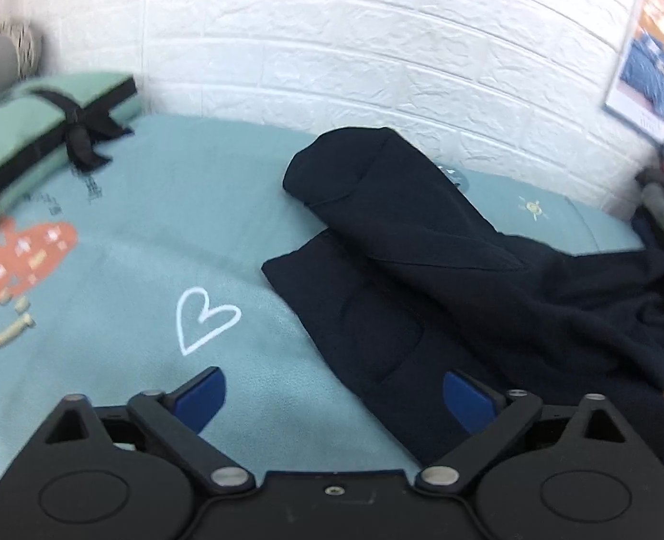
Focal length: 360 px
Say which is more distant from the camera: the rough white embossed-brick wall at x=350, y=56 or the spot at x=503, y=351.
It would be the rough white embossed-brick wall at x=350, y=56.
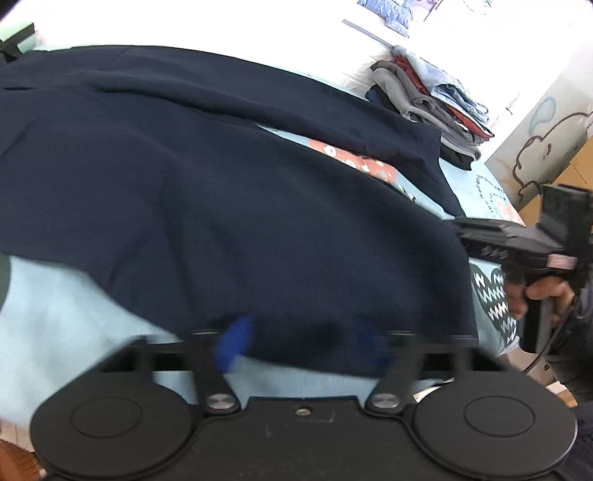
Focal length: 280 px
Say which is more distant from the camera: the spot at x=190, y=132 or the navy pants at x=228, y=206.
It would be the spot at x=190, y=132.
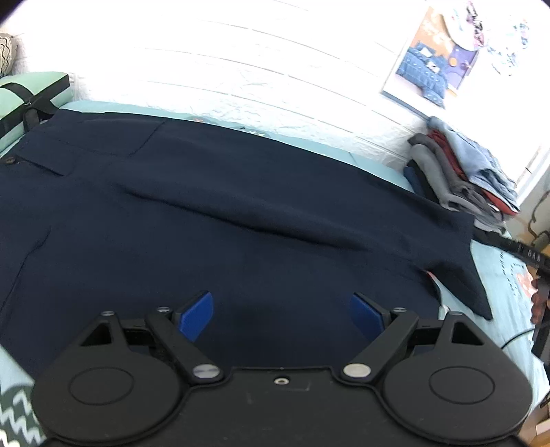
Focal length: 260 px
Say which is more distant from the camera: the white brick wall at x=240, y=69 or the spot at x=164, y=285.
It would be the white brick wall at x=240, y=69.
